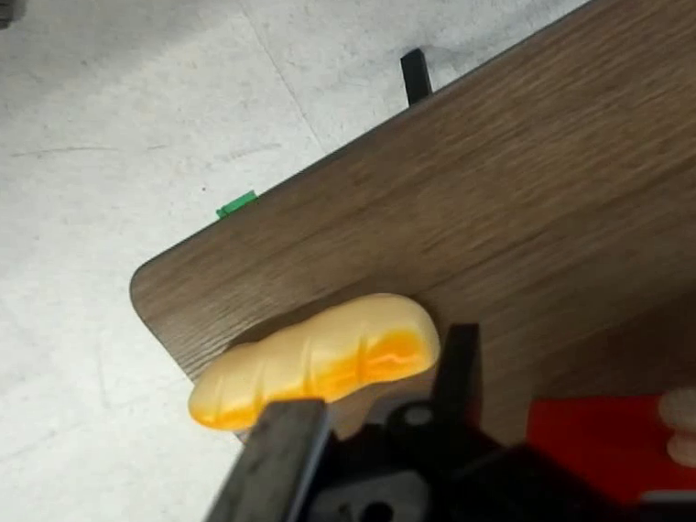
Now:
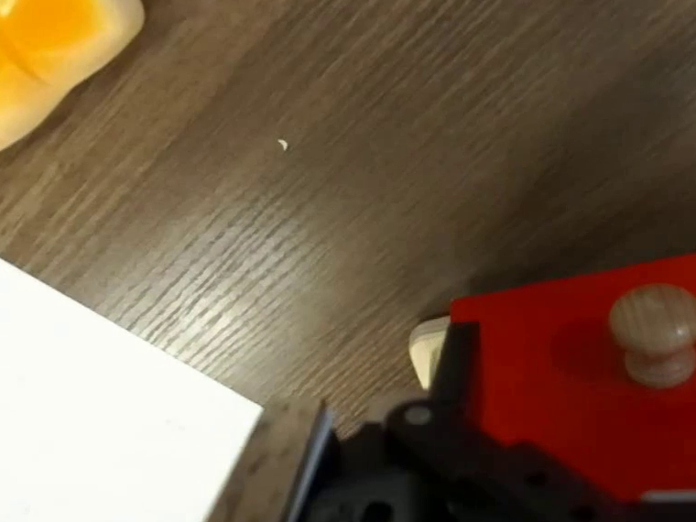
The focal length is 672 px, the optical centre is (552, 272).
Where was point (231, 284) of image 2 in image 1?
hidden
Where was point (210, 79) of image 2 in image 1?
hidden
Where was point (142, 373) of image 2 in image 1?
[160, 456]
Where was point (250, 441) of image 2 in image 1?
on the gripper
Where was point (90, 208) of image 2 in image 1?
hidden
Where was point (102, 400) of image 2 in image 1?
[112, 472]
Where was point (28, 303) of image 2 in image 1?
[91, 366]
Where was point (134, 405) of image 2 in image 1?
[139, 484]
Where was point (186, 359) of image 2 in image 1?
out of view
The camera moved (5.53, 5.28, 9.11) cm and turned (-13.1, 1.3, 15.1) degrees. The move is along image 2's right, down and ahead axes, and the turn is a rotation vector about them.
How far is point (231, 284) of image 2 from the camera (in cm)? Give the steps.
Same point in image 1: hidden, so can't triangulate
Estimated depth ≈ 23.1 cm
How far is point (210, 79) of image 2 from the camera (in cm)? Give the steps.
Same point in image 1: hidden, so can't triangulate
Estimated depth ≈ 19.4 cm
